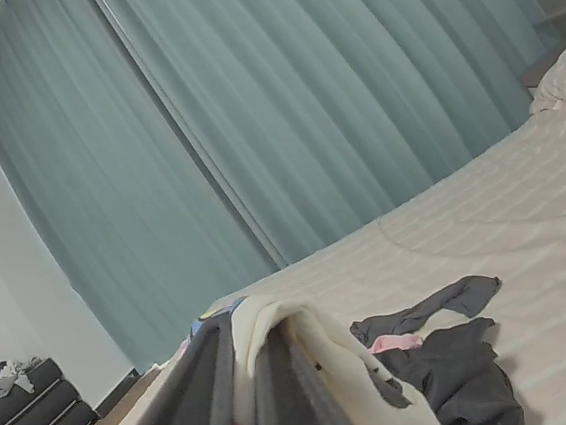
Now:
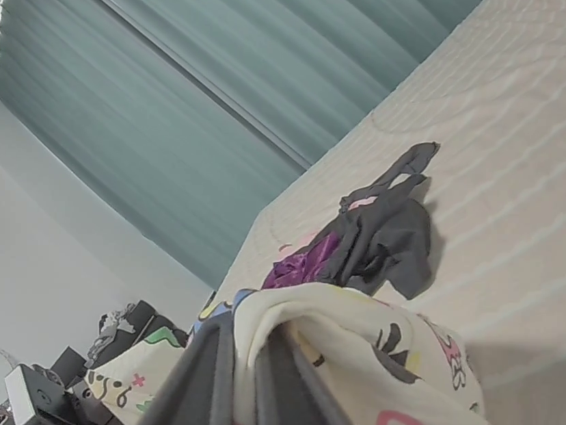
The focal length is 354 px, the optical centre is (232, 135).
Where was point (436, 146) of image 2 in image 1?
[498, 283]
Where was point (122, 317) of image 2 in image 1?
[23, 370]
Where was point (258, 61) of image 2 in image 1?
[257, 134]
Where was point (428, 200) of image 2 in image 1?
[501, 354]
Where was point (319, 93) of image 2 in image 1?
[314, 186]
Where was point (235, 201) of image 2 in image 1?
[186, 279]
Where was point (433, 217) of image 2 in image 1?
[515, 381]
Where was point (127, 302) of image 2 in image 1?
[33, 355]
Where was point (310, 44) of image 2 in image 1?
[319, 131]
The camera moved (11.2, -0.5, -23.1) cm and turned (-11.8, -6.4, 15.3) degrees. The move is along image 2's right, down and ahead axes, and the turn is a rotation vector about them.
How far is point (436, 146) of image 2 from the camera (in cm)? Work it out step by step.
Match in image 1: (498, 283)
Lens distortion: too large to triangulate
Estimated depth ≈ 70.7 cm
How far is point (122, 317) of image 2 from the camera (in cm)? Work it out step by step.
Match in image 1: (23, 370)
Lens distortion: too large to triangulate
Estimated depth ≈ 248.0 cm
